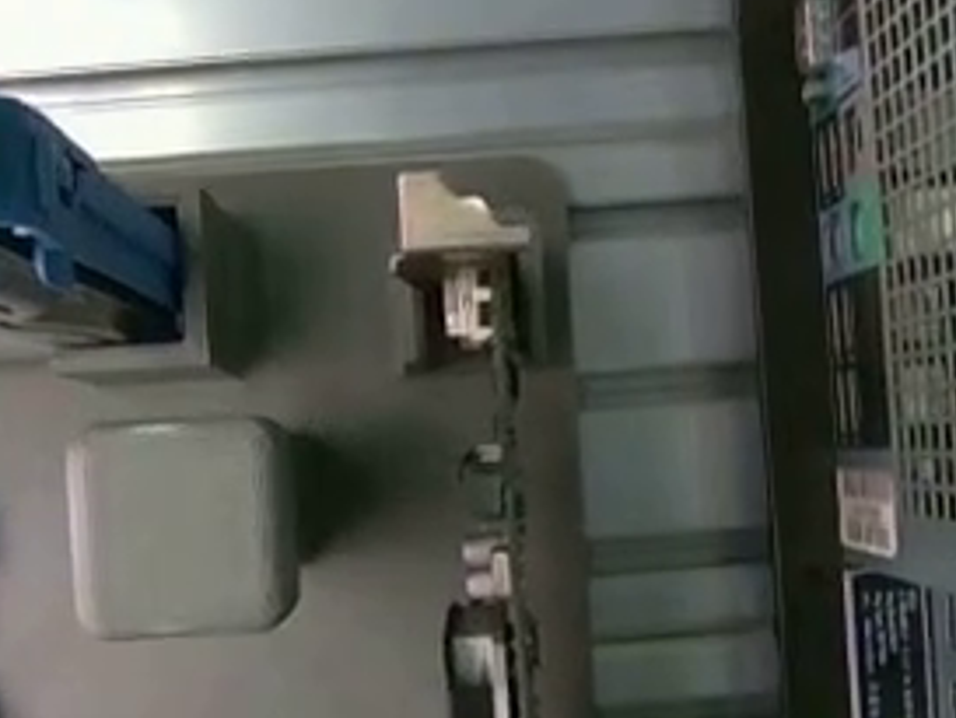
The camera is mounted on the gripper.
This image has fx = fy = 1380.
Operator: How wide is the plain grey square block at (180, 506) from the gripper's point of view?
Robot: 2.9 centimetres
